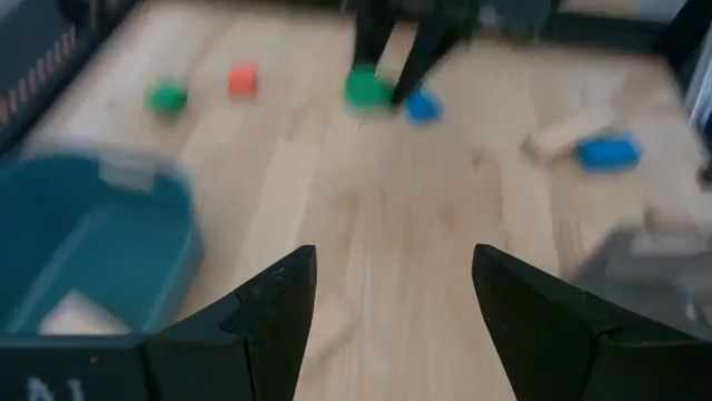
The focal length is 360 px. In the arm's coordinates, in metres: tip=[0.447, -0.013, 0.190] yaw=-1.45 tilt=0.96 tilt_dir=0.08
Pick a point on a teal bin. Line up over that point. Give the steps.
Teal bin: pixel (100, 238)
Going straight down, the gripper lands at: (357, 378)
Offset right in the picture ≈ -0.227 m
Offset up in the picture ≈ 0.108 m
Picture right, in the arm's axes = (cos(yaw), sin(yaw)) = (cos(-1.45), sin(-1.45)) = (0.121, -0.993)
Picture up, in the arm's axes = (-sin(yaw), cos(yaw)) = (0.993, 0.121)
Move = offset right · picture right + offset up · picture up = -0.227 · (0.121, -0.993) + 0.108 · (0.993, 0.121) = (0.080, 0.238) m
Goal = tip + move = (0.447, -0.013) + (0.080, 0.238) = (0.527, 0.225) m
Length of the move = √(0.080² + 0.238²) = 0.251 m
Lined up to begin with (within 0.02 m)? 0.251 ≥ 0.02, so no
